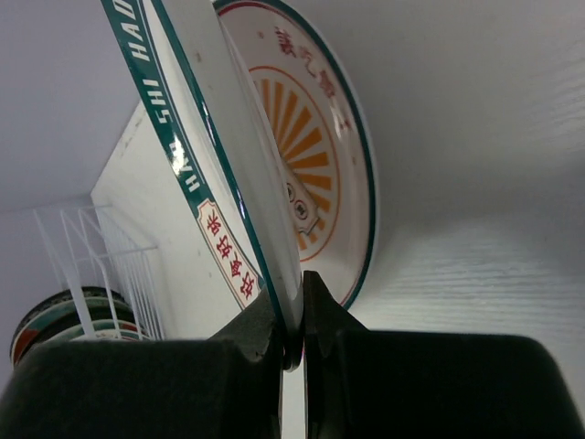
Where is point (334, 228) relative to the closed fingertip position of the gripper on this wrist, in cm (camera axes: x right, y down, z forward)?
(2.2, -2.0, 5.0)

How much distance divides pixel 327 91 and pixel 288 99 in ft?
0.109

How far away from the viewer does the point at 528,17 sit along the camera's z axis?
110 mm

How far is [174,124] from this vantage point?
0.219 m

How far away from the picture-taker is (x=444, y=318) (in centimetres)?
16.5

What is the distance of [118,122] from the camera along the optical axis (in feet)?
1.454

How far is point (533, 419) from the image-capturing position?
0.030 metres

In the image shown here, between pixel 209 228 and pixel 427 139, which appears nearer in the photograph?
pixel 427 139

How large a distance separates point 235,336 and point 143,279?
613mm

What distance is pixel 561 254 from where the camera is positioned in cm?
12.1

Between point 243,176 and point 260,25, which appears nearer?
point 243,176

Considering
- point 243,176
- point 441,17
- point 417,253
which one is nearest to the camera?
point 243,176

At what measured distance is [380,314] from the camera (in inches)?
7.74

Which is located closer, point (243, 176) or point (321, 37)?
point (243, 176)

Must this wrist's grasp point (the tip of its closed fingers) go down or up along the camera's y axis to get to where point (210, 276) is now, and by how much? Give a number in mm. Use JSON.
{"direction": "down", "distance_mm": 34}

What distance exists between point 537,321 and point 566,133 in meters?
0.069

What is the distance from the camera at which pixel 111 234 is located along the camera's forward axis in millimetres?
749

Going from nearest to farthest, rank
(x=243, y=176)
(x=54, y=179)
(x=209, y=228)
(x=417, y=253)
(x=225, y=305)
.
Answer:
(x=243, y=176) → (x=417, y=253) → (x=209, y=228) → (x=225, y=305) → (x=54, y=179)

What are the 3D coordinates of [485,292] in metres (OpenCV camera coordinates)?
(0.077, 0.029, 0.146)

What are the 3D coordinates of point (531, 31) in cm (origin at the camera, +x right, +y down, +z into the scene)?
(7.3, -5.9, 11.1)

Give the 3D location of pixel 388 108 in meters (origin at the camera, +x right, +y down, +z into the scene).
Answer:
(0.040, -0.050, 0.158)

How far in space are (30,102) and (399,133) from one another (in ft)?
1.158

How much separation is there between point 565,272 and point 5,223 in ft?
3.185

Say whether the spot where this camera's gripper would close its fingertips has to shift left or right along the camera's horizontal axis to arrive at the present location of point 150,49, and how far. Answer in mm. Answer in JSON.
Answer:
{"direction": "left", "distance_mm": 78}

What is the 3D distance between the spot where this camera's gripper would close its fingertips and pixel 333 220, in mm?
59

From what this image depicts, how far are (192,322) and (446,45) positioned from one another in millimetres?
440

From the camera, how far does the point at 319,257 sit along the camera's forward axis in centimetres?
21.4
